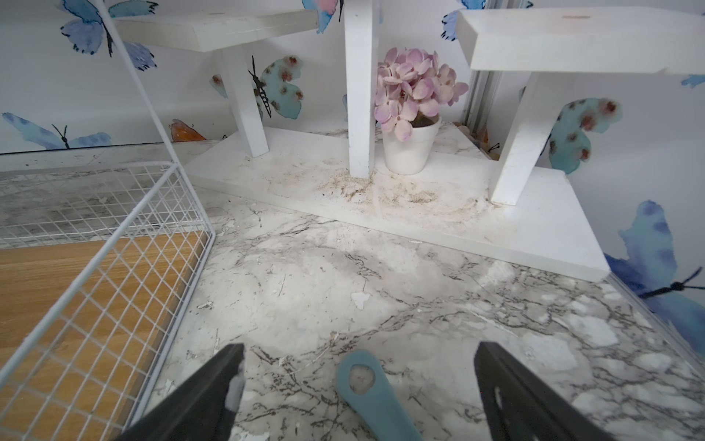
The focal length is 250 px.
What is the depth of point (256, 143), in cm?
33.1
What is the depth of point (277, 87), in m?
0.416
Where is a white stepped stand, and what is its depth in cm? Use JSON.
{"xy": [439, 214], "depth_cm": 25.4}
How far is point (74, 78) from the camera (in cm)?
37.3
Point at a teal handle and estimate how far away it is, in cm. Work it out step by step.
Location: (369, 394)
Edge pixels: (357, 413), (394, 392)
Apparent size = √((394 − 357)² + (413 − 392)²) = 43 px
Actual size ≈ 2.5 cm
Distance = focal length × actual size / apparent size = 250 × 2.5 / 43 = 14.5 cm
